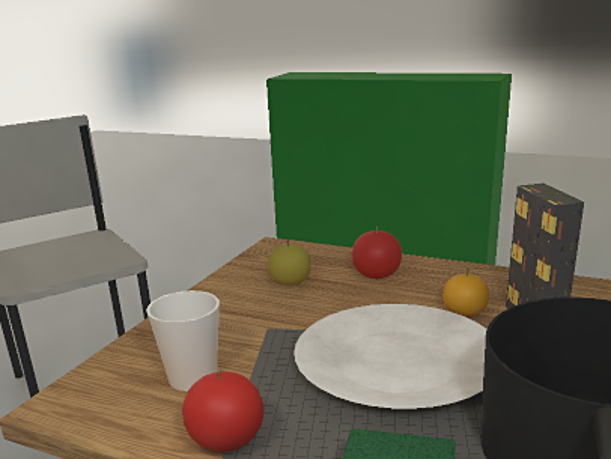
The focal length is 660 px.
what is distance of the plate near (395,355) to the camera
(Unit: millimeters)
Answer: 799 mm
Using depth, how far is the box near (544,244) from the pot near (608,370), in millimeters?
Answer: 181 mm
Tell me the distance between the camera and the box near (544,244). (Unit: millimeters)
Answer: 811 mm
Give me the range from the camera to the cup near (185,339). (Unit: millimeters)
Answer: 718 mm
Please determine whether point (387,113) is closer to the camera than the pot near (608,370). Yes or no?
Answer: no
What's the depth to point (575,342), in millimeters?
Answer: 692 mm
